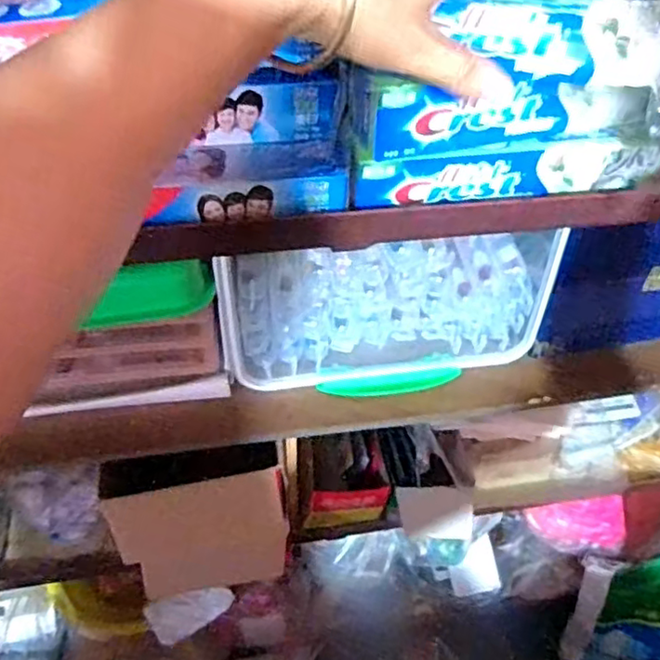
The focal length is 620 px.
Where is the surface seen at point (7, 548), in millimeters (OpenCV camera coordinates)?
(-348, 238, 677)

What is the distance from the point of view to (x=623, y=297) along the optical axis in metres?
0.536

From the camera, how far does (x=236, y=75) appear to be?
0.735ft

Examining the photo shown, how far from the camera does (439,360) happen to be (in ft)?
1.826

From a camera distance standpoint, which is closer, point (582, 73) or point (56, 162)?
point (56, 162)

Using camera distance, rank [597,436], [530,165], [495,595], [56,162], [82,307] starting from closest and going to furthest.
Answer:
[56,162], [82,307], [530,165], [597,436], [495,595]

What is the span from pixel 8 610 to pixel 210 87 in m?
0.915

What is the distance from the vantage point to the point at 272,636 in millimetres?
896

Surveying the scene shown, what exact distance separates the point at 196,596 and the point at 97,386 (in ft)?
1.414

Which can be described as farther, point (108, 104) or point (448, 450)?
point (448, 450)

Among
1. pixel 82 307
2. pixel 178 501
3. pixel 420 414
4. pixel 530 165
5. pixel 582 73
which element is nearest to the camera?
pixel 82 307

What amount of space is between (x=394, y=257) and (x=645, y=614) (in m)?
0.880

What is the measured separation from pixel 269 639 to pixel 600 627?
22.76 inches

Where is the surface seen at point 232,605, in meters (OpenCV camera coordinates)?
(-0.133, 0.379, 0.837)

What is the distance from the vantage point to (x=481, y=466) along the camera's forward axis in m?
0.657

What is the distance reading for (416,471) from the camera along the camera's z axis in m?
0.599

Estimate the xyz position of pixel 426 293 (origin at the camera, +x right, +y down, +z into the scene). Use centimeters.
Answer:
(8.0, -2.9, 51.0)

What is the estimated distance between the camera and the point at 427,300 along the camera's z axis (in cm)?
51.4

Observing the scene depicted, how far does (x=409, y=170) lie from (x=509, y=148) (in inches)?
2.33

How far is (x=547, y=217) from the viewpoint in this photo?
1.199 ft

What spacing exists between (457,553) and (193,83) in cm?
81.6

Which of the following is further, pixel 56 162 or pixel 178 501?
pixel 178 501

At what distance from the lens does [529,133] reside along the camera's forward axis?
35.8 cm
